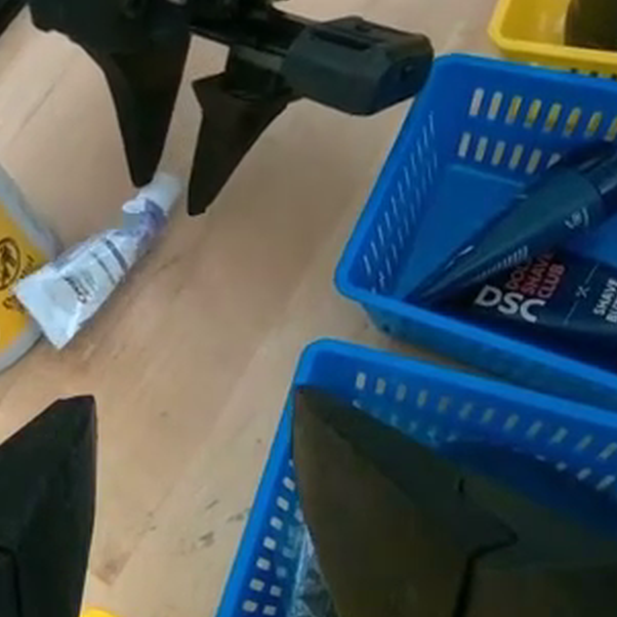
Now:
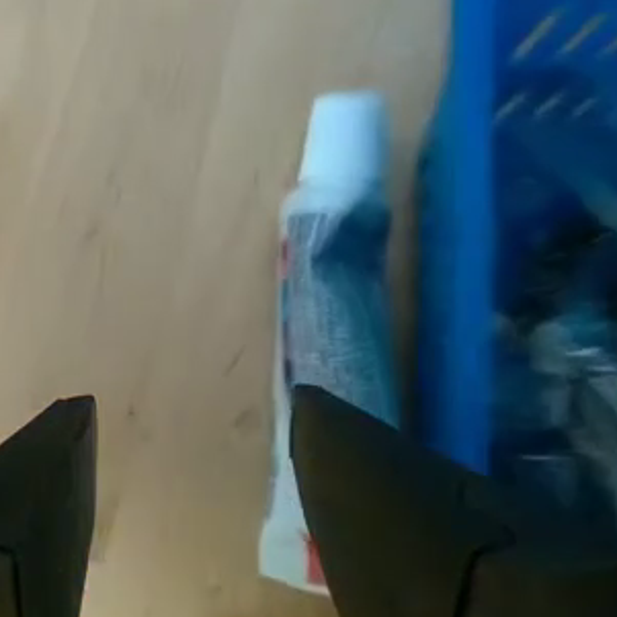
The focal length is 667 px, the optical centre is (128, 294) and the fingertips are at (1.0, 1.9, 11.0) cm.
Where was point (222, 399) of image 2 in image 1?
[200, 522]
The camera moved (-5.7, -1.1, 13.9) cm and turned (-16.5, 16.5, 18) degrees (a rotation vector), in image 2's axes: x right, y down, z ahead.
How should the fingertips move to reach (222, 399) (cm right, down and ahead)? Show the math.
Same point in image 1: (200, 522)
Lens distortion: small
Without the rotation = (200, 522) rotated by (16.5, -16.5, -18) degrees = (44, 322)
Parallax in x = 44 - 222 = -178 px
Pixels from centre = 44 - 128 = -84 px
Depth = (focal length × move right - pixels from centre × move ahead) / parallax = (667 × (-5.7) - (-84) × 13.9) / (-178) = (-3801.9 - (-1167.6)) / (-178) = -2634.3 / (-178) = 14.8 cm
Right of the camera = (x - centre x) × depth / focal length = (222 - 128) × 14.8 / 667 = 2.1 cm
Down from the camera = (y - centre y) × depth / focal length = (399 - 294) × 14.8 / 667 = 2.3 cm
From the fingertips = (right, down, depth) - fingertips = (2.1, 2.3, 14.8) - (1.0, 1.9, 11.0) = (1.1, 0.4, 3.8) cm
Would closing now pinch that exact spot? no
